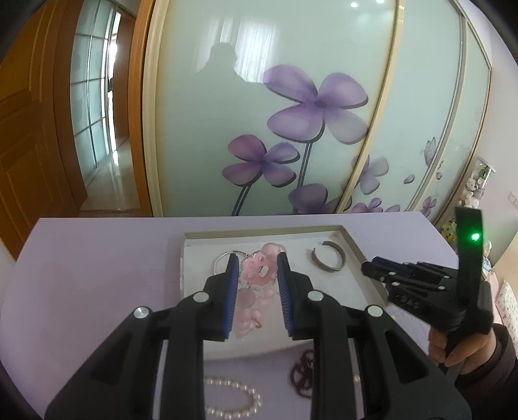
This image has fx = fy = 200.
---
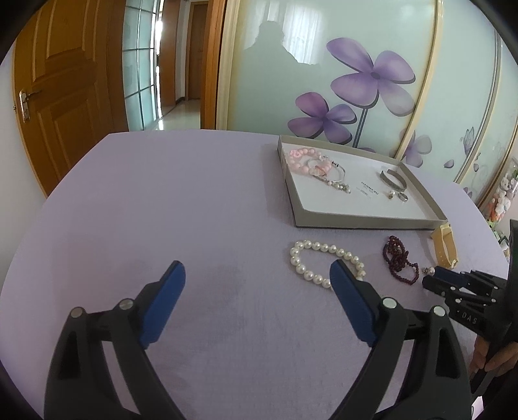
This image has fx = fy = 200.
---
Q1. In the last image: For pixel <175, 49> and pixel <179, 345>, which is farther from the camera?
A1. pixel <175, 49>

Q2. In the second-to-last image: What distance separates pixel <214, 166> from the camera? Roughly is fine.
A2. 660 mm

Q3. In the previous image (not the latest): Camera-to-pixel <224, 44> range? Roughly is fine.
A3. 405 mm

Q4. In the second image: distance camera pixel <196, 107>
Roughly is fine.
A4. 2893 mm

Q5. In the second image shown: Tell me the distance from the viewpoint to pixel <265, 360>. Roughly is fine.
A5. 117 mm

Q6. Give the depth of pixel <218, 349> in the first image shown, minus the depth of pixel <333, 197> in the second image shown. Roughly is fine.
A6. -77 mm

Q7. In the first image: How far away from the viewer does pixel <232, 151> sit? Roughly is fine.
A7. 639 mm

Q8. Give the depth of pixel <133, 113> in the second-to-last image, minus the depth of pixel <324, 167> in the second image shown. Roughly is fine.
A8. 141 mm

